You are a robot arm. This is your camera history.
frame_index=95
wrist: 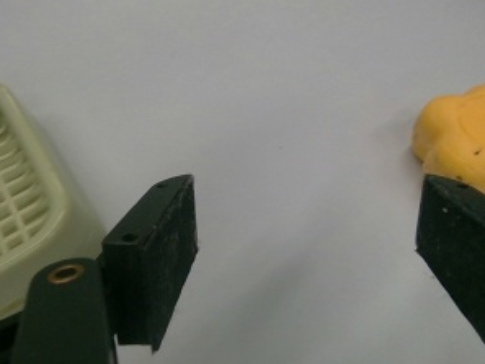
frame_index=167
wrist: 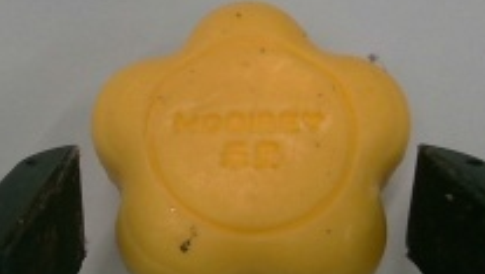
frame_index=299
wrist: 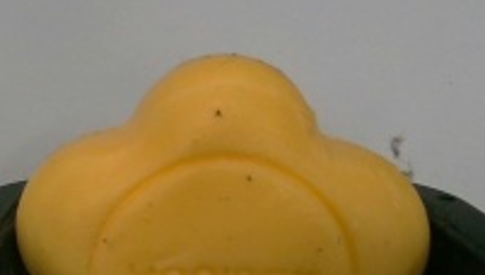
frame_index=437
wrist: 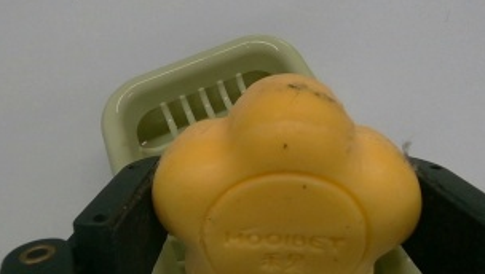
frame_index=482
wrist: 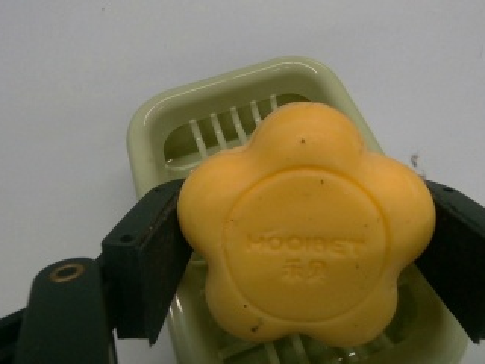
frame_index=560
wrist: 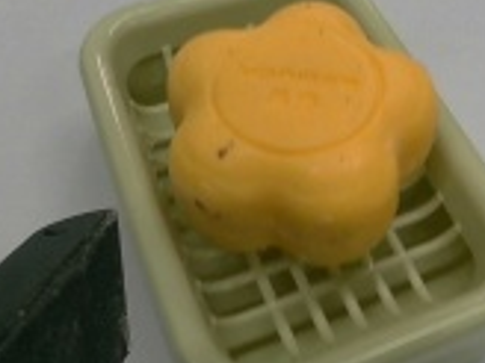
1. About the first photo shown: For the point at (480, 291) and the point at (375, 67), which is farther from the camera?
the point at (375, 67)
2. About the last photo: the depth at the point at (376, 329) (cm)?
approx. 13.4 centimeters
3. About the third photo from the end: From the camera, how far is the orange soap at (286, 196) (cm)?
approx. 6.8 centimeters
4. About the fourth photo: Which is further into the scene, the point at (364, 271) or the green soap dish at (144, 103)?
the green soap dish at (144, 103)
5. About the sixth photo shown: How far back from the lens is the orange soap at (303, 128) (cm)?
approx. 13.7 centimeters
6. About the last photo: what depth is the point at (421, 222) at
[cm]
approx. 16.3 centimeters
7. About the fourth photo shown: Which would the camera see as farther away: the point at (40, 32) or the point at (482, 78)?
the point at (40, 32)
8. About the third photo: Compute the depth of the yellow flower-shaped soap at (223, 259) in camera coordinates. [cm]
approx. 6.8 centimeters
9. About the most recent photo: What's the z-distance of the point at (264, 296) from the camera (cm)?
approx. 15.2 centimeters
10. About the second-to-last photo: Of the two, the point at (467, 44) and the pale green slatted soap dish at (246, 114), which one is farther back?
the point at (467, 44)
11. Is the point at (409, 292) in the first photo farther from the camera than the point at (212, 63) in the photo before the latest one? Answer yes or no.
no
